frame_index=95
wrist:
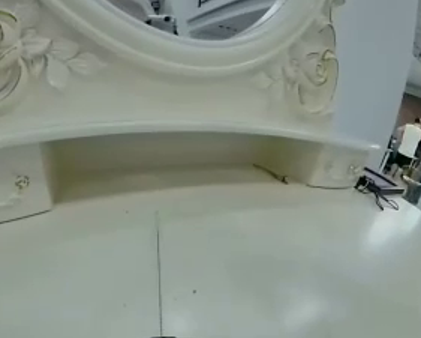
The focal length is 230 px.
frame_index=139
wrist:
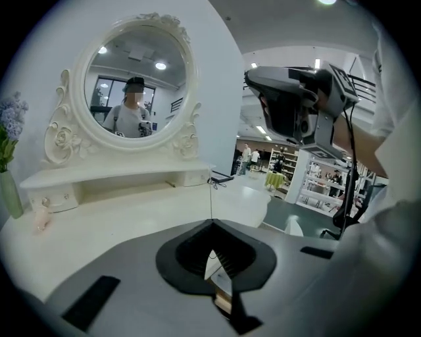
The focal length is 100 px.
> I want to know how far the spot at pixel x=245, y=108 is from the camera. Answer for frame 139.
~281.5 centimetres.
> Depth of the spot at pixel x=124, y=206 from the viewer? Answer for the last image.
~21.5 centimetres.
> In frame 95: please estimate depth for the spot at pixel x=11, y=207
~16.4 centimetres.
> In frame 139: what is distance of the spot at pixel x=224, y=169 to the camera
~90.8 centimetres.
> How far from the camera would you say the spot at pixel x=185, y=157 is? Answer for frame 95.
~36.6 centimetres.
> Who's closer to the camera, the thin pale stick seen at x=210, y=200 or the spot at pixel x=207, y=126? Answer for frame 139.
The thin pale stick seen at x=210, y=200.
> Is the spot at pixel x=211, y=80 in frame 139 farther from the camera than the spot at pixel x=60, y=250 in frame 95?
Yes.
